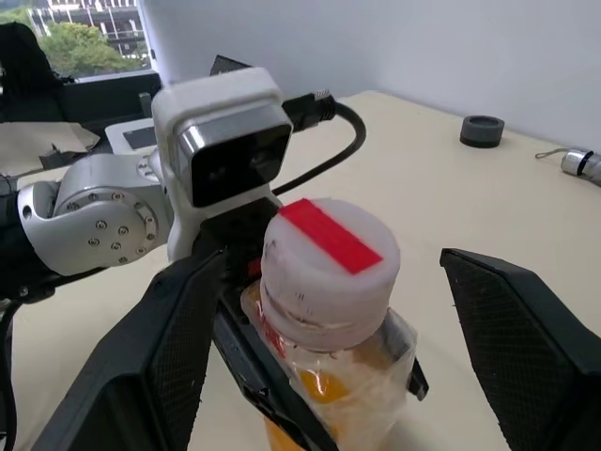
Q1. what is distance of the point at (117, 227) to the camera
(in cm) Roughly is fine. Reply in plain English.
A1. The estimated depth of the point at (117, 227) from the camera is 22 centimetres.

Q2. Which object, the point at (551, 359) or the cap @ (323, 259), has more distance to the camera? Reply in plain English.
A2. Out of the point at (551, 359) and the cap @ (323, 259), the one further from the camera is the cap @ (323, 259).

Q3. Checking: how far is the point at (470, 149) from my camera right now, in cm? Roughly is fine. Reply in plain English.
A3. The camera is separated from the point at (470, 149) by 61 centimetres.

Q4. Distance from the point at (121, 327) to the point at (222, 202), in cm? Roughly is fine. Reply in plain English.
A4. The Euclidean distance from the point at (222, 202) to the point at (121, 327) measures 11 centimetres.

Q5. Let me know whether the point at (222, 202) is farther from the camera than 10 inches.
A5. Nope.

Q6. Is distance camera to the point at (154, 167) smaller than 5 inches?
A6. Nope.

